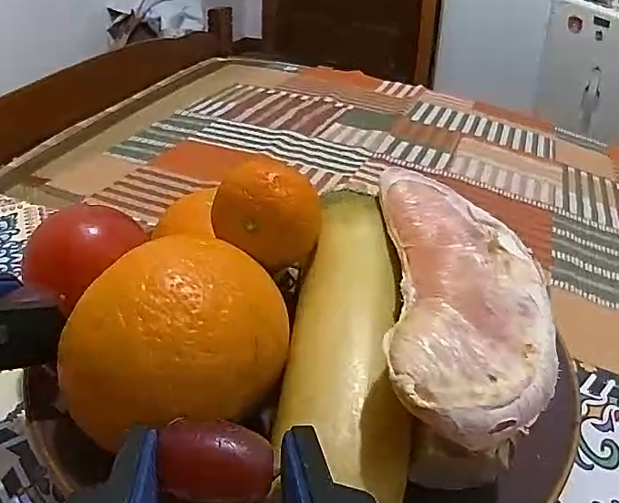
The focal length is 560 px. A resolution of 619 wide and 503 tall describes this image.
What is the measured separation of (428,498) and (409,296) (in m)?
0.061

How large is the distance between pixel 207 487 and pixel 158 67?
1.124 meters

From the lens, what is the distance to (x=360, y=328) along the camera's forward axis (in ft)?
0.502

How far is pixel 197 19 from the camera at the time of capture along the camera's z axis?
1871mm

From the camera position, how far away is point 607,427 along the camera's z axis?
20.3cm

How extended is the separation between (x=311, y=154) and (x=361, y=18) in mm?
1966

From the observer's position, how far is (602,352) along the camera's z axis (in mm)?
537

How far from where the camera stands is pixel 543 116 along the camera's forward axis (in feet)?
5.309

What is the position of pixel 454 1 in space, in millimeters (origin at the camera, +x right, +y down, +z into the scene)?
(549, -902, 1859)

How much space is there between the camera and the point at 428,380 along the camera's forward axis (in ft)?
0.392

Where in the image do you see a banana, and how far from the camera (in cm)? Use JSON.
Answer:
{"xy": [340, 333], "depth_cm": 15.2}

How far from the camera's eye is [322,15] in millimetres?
2633

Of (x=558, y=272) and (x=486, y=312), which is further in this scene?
(x=558, y=272)

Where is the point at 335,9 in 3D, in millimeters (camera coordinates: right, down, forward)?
(159, -1180, 2588)

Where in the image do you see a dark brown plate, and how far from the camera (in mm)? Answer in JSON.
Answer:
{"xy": [550, 487], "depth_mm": 147}

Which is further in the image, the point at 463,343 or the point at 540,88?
the point at 540,88

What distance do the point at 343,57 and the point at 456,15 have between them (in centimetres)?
89.8

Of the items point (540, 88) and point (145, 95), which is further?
point (540, 88)

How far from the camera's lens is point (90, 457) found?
14.7 cm
